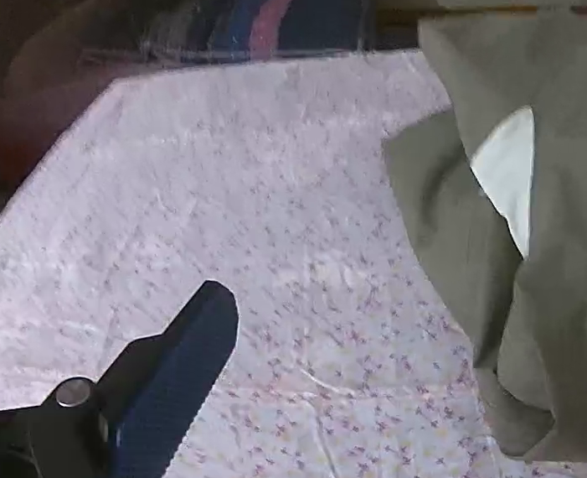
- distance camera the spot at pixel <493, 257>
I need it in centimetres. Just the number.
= 25.7
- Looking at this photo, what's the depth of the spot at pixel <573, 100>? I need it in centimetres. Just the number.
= 27.8
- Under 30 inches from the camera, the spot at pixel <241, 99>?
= yes
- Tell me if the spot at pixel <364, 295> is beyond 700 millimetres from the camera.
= no
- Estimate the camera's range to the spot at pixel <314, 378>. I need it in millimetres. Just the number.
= 295
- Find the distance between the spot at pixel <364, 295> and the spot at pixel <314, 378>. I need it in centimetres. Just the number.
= 6.9
